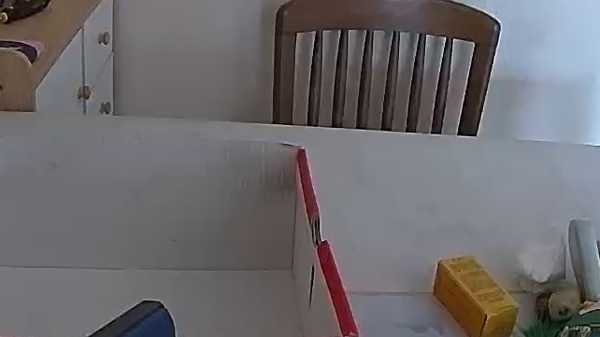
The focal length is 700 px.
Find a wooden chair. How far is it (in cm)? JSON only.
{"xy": [382, 60], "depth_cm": 142.1}
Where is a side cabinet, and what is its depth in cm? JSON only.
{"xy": [46, 41], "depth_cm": 89.2}
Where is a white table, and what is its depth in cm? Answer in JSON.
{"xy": [466, 190], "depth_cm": 71.5}
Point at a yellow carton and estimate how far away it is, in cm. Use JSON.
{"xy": [476, 299], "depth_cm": 49.5}
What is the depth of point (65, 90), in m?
0.92
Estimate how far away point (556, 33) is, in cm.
154.7
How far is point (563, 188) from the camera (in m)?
0.74
